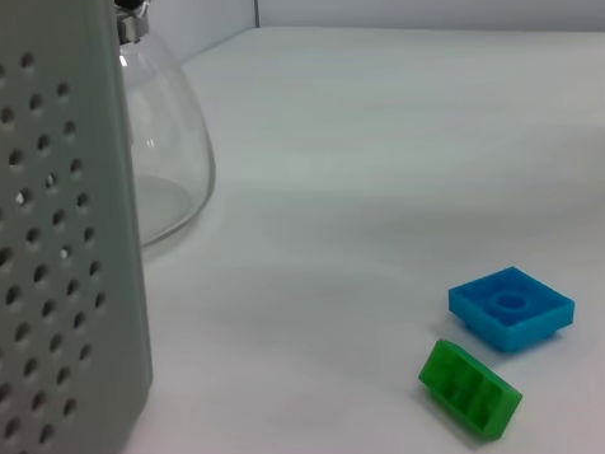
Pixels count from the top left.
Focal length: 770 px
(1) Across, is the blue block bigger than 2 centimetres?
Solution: Yes.
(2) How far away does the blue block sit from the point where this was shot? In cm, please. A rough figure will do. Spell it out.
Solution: Twenty-eight centimetres.
